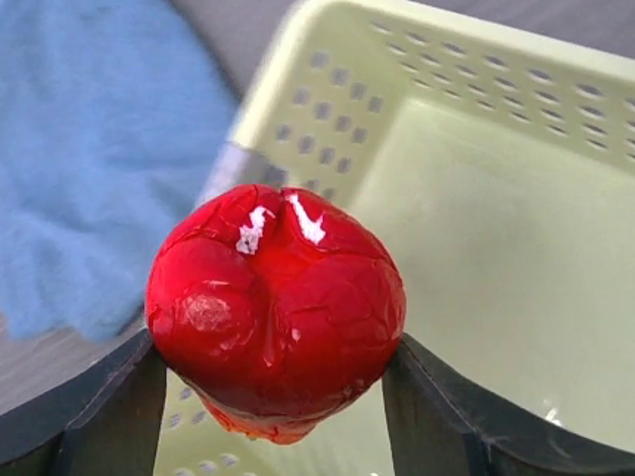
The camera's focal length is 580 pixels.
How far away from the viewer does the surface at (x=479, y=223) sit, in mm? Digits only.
247

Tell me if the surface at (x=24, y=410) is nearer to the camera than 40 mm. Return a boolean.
False

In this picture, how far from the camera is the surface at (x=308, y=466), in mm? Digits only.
271

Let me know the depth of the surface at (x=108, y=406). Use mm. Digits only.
94

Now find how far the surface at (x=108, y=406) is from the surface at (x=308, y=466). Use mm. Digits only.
197

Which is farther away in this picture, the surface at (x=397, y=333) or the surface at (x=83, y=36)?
surface at (x=83, y=36)

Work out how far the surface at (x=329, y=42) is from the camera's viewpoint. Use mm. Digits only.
217

